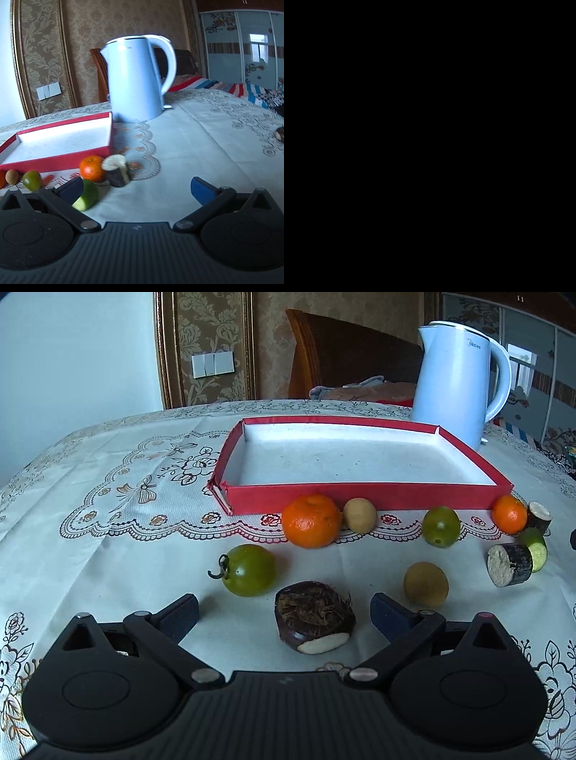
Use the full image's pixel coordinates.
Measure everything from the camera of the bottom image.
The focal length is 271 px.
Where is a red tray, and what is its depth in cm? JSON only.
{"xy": [369, 494], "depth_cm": 22.3}
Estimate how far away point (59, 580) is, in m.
0.167
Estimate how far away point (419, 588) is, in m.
0.148
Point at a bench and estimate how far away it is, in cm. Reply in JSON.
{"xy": [108, 551], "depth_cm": 19.6}
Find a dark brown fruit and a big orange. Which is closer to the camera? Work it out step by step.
Dark brown fruit: pixel (314, 620), depth ≈ 12.6 cm
Big orange: pixel (310, 521), depth ≈ 18.7 cm
Depths: 12.6 < 18.7
Closer to the camera: dark brown fruit
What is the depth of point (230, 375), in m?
0.924
